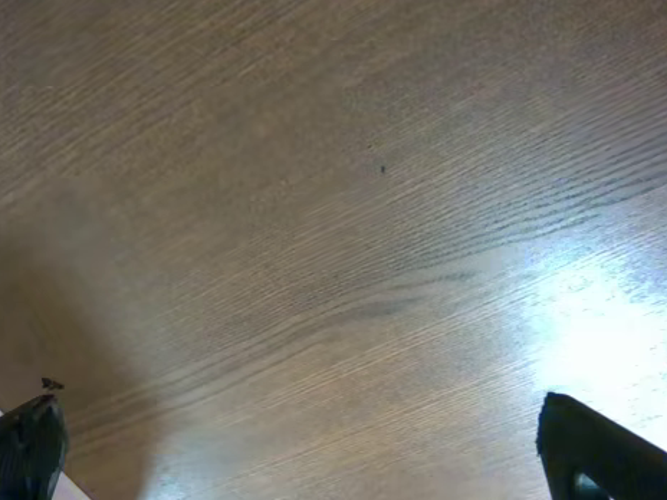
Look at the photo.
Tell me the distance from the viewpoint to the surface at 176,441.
Estimated at 33 centimetres.
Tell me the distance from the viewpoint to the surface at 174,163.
Estimated at 27 centimetres.
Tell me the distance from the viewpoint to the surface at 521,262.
Estimated at 29 centimetres.
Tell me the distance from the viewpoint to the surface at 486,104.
Estimated at 26 centimetres.
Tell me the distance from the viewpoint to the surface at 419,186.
Estimated at 28 centimetres.
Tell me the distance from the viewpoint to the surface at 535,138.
Estimated at 27 centimetres.
